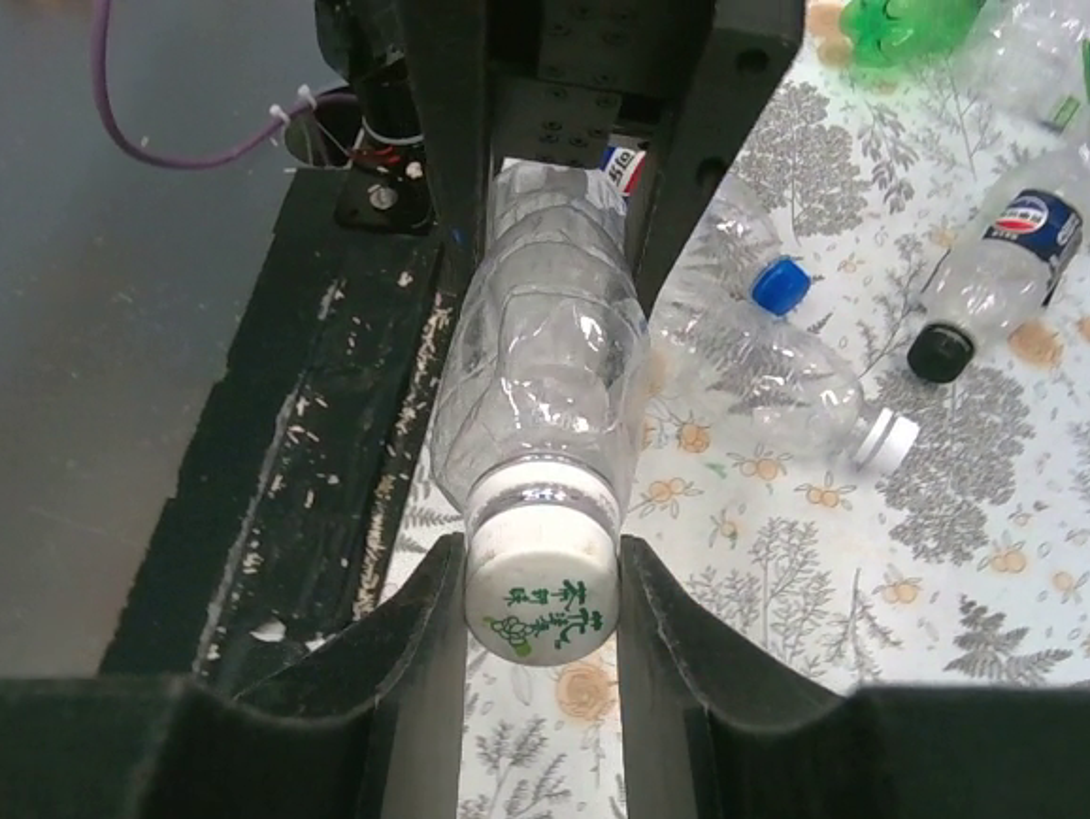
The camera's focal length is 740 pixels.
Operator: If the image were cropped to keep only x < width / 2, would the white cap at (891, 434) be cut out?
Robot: yes
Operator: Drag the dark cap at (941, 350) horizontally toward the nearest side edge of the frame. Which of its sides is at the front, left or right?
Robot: right
